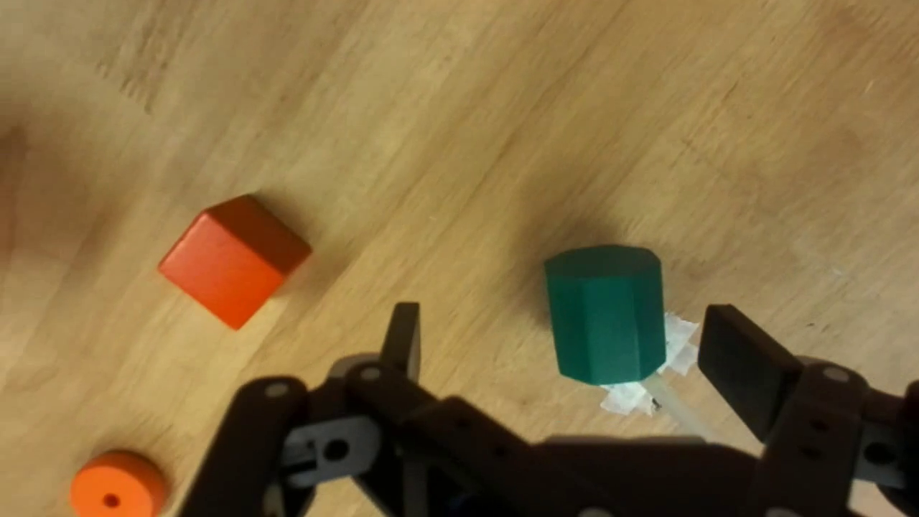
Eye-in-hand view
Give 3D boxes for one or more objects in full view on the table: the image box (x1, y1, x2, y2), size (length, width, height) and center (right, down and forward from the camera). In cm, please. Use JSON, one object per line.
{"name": "green hexagonal block", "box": [544, 246, 666, 385], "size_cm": [3.8, 3.6, 3.7], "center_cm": [4.9, 1.7, 18.5]}
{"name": "red block", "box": [159, 195, 311, 330], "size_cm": [3.2, 3.0, 3.3], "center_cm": [-7.5, -0.1, 18.5]}

